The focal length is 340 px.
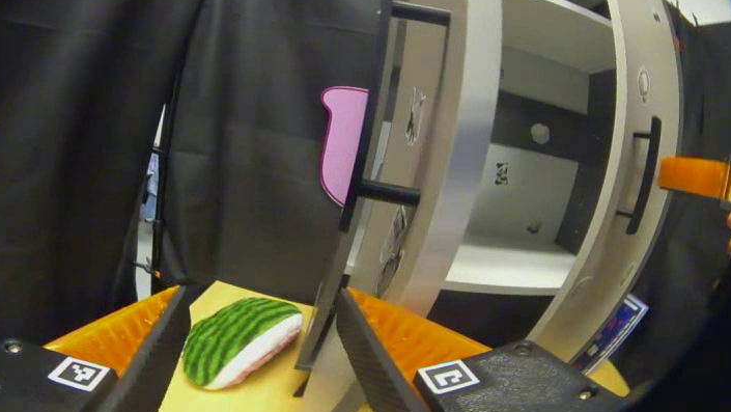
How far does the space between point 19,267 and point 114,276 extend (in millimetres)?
242

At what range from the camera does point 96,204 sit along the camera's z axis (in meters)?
0.411

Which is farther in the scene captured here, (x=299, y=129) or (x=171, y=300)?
(x=299, y=129)

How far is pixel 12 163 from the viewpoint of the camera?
0.776 ft

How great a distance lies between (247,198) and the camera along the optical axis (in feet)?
2.287

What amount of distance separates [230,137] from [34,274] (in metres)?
0.506

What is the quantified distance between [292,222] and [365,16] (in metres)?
0.525

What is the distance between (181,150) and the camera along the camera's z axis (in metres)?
0.578

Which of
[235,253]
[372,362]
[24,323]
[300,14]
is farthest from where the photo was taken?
[235,253]

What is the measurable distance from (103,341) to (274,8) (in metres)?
0.726

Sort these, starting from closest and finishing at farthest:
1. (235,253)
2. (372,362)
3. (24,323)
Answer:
(372,362), (24,323), (235,253)

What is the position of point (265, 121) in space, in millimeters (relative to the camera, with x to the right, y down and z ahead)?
(-204, -197, 644)

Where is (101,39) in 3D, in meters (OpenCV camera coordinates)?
(-0.368, -0.263, 0.303)

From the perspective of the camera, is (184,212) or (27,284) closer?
(27,284)

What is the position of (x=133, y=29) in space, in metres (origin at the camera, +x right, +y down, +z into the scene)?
(-0.351, -0.309, 0.352)

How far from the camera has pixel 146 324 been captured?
9.5 centimetres

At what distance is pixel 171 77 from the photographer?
48.8cm

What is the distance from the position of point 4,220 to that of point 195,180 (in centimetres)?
40.5

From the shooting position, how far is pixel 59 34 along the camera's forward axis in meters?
0.235

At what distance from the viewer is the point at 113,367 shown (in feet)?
0.216

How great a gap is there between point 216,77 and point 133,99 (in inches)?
7.89

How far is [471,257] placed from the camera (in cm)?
49.0
